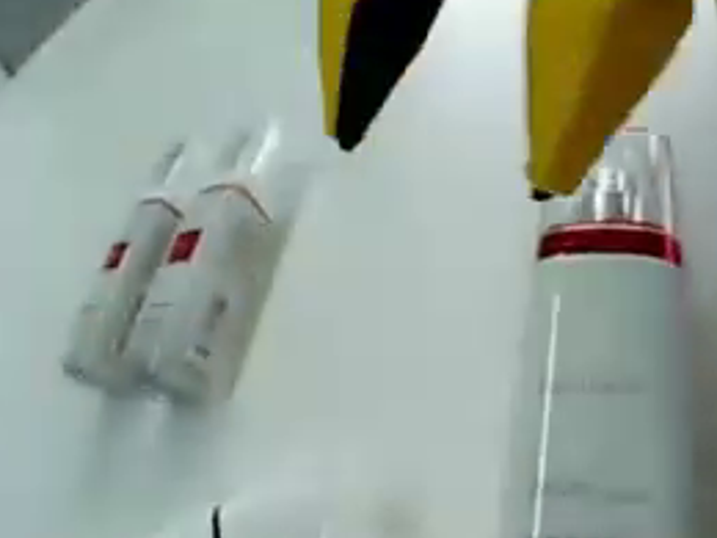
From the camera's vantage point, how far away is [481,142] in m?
0.228

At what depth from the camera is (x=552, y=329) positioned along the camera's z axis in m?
0.117

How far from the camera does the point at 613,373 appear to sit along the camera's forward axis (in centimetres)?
10.6

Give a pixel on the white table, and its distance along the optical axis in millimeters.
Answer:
(401, 111), 265 millimeters

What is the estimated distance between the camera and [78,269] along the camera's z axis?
32.1 cm

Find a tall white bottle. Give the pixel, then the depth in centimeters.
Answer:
[588,440], 9.8 centimeters

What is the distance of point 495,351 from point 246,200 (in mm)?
121

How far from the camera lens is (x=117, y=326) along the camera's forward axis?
0.227 metres

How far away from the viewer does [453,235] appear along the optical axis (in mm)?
202

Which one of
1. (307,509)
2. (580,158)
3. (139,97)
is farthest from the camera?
(139,97)

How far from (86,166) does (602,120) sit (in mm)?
420

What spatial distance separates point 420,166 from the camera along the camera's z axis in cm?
23.3

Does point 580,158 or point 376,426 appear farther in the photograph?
point 376,426

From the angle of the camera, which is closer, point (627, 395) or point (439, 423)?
point (627, 395)

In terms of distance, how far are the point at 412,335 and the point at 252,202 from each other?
0.305 feet

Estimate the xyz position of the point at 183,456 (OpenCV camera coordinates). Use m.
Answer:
(-0.067, 0.062, 0.199)

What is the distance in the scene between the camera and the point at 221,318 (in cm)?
21.4

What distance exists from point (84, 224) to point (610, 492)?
35.4 cm

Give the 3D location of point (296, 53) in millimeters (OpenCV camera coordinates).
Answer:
(-48, -135, 359)
